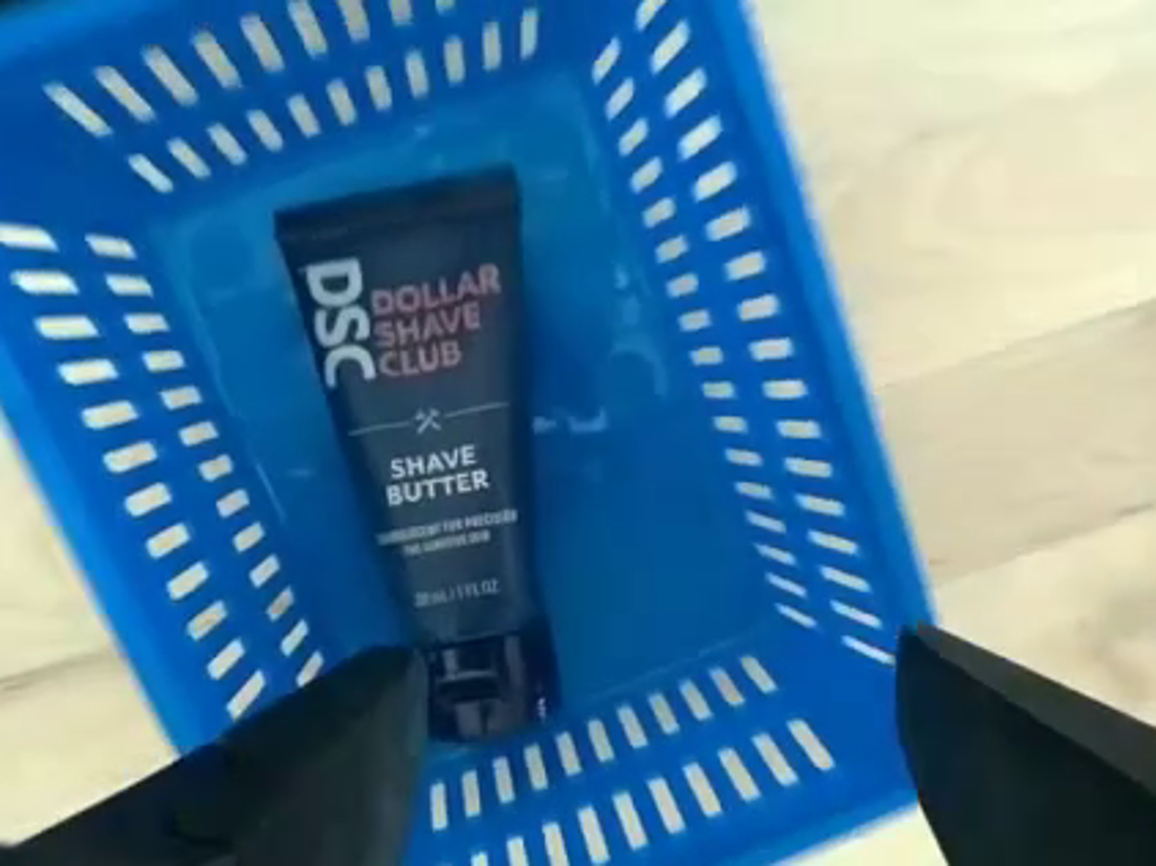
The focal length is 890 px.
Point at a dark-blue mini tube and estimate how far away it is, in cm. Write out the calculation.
Pixel: (417, 439)
Edge pixels: (392, 186), (498, 735)
Apparent size = √((498 - 392)² + (735 - 186)²) = 559 px
Physical size ≈ 10.7 cm
Distance from the camera = focal length · physical size / apparent size = 890 · 10.7 / 559 = 17.0 cm
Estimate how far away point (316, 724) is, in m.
0.078
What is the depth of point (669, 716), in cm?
18.0
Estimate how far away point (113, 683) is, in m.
0.184
